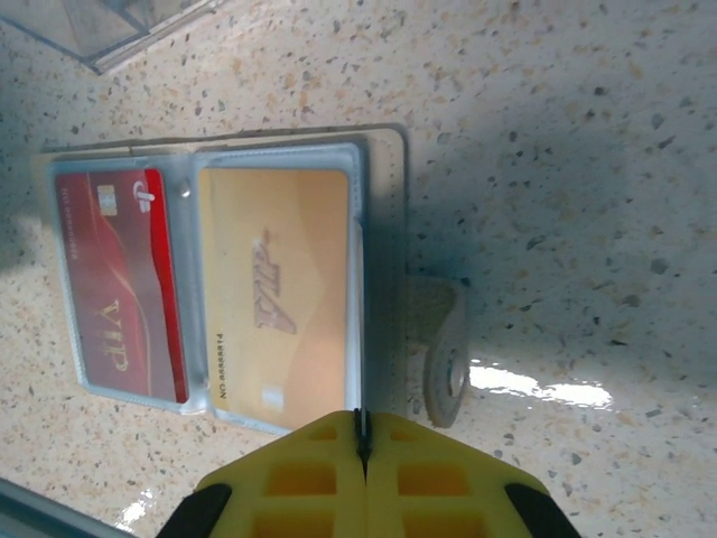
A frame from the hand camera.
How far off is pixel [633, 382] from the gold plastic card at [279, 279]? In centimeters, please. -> 10 cm or so.
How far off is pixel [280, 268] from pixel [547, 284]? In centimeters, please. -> 8 cm or so.
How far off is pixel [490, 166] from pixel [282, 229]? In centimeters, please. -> 6 cm or so.
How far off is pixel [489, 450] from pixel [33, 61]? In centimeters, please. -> 22 cm or so.
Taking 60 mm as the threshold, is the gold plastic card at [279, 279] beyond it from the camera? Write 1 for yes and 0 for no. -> 1
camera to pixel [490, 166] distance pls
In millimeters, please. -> 115 mm or so.
